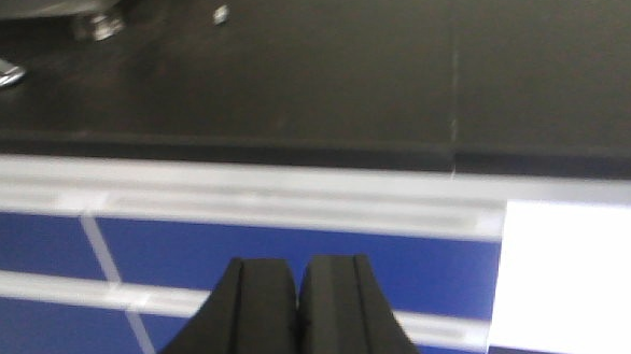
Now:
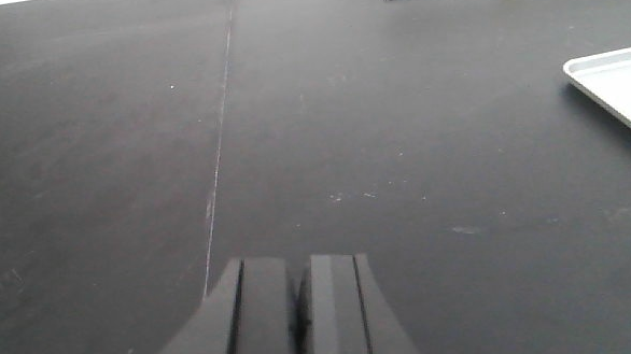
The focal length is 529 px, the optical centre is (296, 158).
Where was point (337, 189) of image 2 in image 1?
[547, 14]
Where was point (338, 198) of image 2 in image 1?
[548, 17]
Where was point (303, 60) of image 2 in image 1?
out of view
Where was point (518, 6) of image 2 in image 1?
out of view
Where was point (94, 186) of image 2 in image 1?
[372, 5]
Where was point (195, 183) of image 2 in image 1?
[442, 7]
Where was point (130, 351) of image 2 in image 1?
[416, 65]
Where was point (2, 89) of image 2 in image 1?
out of view
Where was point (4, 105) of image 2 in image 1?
out of view
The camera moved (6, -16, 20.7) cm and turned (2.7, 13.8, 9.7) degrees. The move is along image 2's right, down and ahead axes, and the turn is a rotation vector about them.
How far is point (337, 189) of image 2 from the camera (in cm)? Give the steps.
In image 1: (547, 14)
Lens distortion: small
Corrected for the turn = (547, 14) rotated by (-2.7, -13.8, -9.7) degrees = (380, 23)
Disparity in y = 23 - 189 = -166 px
Pixels from centre = 23 - 158 = -135 px
Depth = (focal length · move down - pixels from centre · move ahead) / disparity = (529 · (-16) - (-135) · 20.7) / (-166) = (-8464 - (-2794.5)) / (-166) = -5669.5 / (-166) = 34.2 cm
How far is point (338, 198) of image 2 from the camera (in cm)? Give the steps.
In image 1: (548, 17)
Lens distortion: small
Corrected for the turn = (548, 17) rotated by (-2.7, -13.8, -9.7) degrees = (382, 26)
Disparity in y = 26 - 198 = -172 px
Pixels from centre = 26 - 158 = -132 px
Depth = (focal length · move down - pixels from centre · move ahead) / disparity = (529 · (-16) - (-132) · 20.7) / (-172) = (-8464 - (-2732.4)) / (-172) = -5731.6 / (-172) = 33.3 cm
